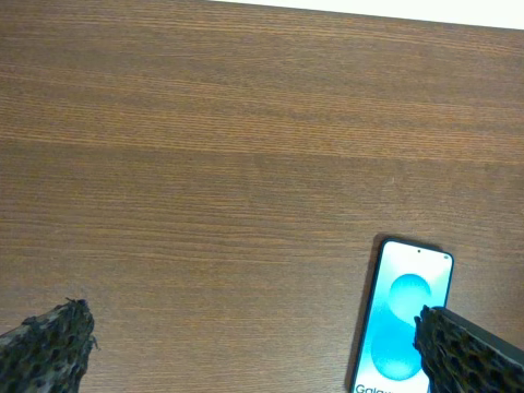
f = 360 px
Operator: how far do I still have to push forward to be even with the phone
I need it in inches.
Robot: 8.3 in
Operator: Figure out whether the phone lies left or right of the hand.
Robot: Right
